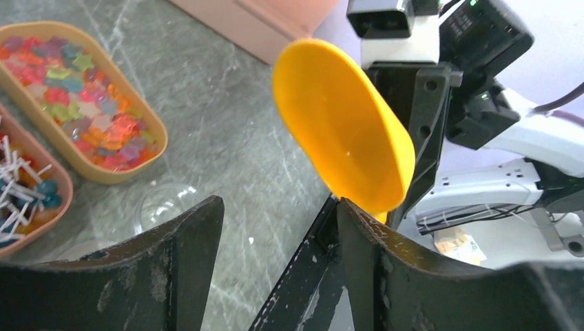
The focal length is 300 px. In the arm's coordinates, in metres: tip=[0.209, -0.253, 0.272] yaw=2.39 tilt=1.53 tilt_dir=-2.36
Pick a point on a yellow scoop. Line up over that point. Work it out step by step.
Yellow scoop: pixel (347, 130)
Going straight down, the gripper lands at: (122, 292)
Offset right in the image ≈ 0.013 m
Offset up in the image ≈ 0.030 m
Image right, in the arm's axes = (cos(yaw), sin(yaw)) = (cos(2.39), sin(2.39)) = (-0.731, 0.683)
Image up, in the arm's axes = (-sin(yaw), cos(yaw)) = (-0.683, -0.731)
Move = offset right × image right + offset up × image up = 0.013 × (-0.731, 0.683) + 0.030 × (-0.683, -0.731) = (-0.030, -0.013) m
New position = tip + move = (0.209, -0.253) + (-0.030, -0.013) = (0.179, -0.266) m
Length of the move = √((-0.030)² + (-0.013)²) = 0.033 m
Lined up before the move (within 0.02 m)? 0.033 ≥ 0.02, so no
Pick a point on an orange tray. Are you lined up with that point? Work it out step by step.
Orange tray: pixel (45, 29)
Going straight down, the gripper lands at: (122, 292)
Offset right in the image ≈ -0.176 m
Offset up in the image ≈ 0.239 m
Image right, in the arm's axes = (cos(yaw), sin(yaw)) = (cos(2.39), sin(2.39)) = (-0.731, 0.683)
Image up, in the arm's axes = (-sin(yaw), cos(yaw)) = (-0.683, -0.731)
Move = offset right × image right + offset up × image up = -0.176 × (-0.731, 0.683) + 0.239 × (-0.683, -0.731) = (-0.035, -0.295) m
New position = tip + move = (0.209, -0.253) + (-0.035, -0.295) = (0.174, -0.548) m
Length of the move = √((-0.035)² + (-0.295)²) = 0.297 m
Lined up (within 0.02 m)? 0.297 ≥ 0.02, so no
